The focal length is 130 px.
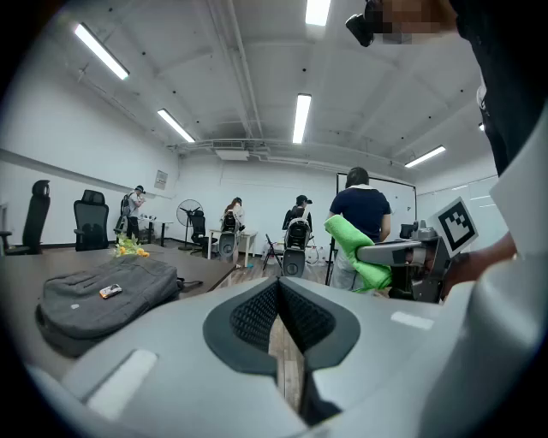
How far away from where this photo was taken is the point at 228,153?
3.27 m

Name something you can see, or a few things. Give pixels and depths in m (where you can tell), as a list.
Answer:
- backpack (103, 298)
- cloth (347, 233): 0.194 m

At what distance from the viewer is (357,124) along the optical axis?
8.010 ft

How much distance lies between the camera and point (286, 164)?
384.6cm

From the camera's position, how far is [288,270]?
165.7 centimetres

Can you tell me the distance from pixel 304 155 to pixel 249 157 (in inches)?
67.50

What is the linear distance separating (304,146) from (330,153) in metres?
0.85

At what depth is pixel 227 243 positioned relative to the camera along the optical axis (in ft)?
8.00

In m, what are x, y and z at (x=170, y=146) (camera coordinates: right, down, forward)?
(-3.234, -2.116, 3.095)

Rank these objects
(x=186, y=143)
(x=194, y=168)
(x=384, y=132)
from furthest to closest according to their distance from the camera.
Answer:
1. (x=194, y=168)
2. (x=186, y=143)
3. (x=384, y=132)

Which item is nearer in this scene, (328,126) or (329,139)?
(328,126)

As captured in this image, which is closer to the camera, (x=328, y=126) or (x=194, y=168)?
(x=328, y=126)

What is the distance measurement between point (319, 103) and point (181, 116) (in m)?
3.18

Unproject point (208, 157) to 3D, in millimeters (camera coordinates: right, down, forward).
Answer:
(-2254, -1931, 3896)

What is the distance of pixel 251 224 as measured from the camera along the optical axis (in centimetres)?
367.3

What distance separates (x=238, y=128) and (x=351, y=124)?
9.410 ft

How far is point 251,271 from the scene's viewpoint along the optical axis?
2.51 m

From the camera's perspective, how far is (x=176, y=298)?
324 millimetres
